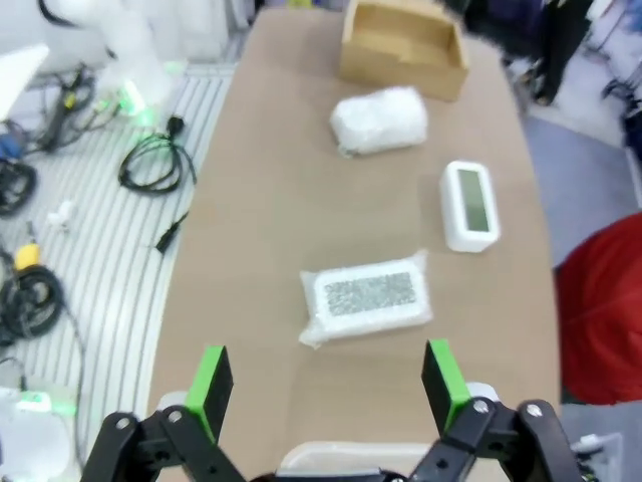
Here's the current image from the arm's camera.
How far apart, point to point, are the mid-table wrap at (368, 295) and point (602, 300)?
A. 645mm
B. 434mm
B
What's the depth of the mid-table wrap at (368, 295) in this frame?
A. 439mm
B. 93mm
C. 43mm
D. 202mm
A
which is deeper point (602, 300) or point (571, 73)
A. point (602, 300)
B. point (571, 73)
B
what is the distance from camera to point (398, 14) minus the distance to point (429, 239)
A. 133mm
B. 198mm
A
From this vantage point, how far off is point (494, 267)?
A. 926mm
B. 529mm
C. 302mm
B
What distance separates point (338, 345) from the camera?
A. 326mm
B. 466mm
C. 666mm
B
